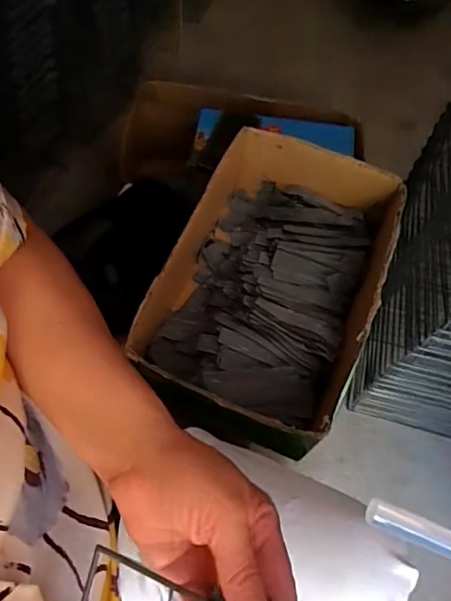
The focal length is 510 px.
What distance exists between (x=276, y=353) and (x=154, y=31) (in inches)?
40.02

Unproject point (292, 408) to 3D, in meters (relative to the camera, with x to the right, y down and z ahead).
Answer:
(0.080, 0.130, 0.622)

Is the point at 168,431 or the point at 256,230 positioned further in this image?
the point at 256,230

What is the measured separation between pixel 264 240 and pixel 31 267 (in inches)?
16.94

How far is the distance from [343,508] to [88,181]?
93.5 cm

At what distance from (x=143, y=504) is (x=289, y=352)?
366mm

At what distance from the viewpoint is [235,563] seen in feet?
0.87

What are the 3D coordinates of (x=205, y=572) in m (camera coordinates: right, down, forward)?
(-0.012, 0.164, 0.304)

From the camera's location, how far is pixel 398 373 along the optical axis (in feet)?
2.44

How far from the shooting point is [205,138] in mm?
944

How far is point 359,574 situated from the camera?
1.313ft

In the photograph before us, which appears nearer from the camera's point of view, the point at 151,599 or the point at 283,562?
the point at 283,562

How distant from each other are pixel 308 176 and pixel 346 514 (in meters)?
0.49

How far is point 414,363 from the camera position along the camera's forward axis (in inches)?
27.81

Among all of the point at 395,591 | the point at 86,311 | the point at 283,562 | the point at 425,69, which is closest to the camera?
the point at 283,562

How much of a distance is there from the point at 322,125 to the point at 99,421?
34.37 inches

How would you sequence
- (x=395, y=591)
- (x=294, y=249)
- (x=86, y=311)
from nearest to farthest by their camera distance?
(x=86, y=311), (x=395, y=591), (x=294, y=249)

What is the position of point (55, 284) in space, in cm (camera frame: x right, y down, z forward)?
(-12.0, -1.2, 35.7)

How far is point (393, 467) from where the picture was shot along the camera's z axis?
3.011 feet

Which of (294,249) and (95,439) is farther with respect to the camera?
(294,249)

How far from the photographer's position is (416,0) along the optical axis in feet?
4.37

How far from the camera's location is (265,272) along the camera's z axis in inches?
27.97

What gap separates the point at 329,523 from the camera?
1.359 ft
